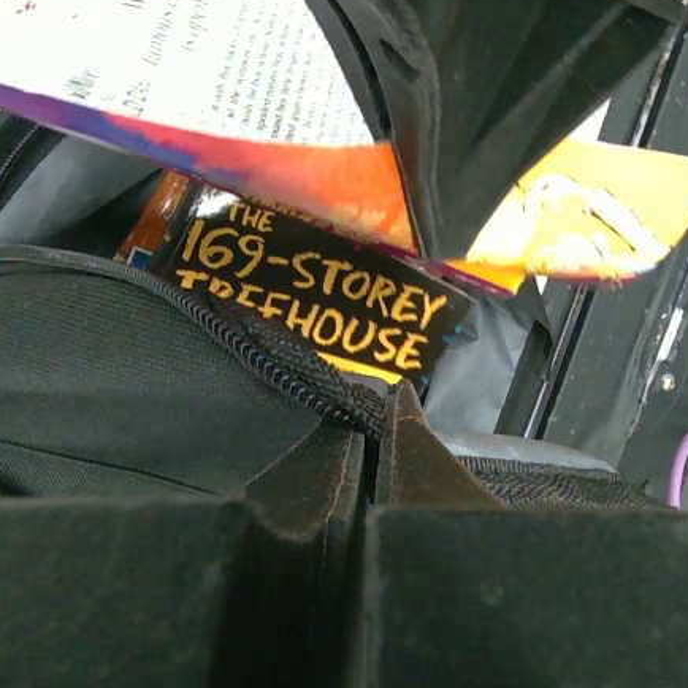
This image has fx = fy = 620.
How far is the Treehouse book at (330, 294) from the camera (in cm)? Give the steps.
Real size ≈ 14.3 cm
Endpoints: (144, 207), (444, 347)
Size in pixels = √((444 - 144)² + (347 - 207)²) = 331 px
Depth = focal length × real size / size in pixels = 620 × 14.3 / 331 = 26.8 cm
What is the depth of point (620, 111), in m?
0.37
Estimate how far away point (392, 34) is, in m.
0.09
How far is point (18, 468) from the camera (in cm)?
19.0
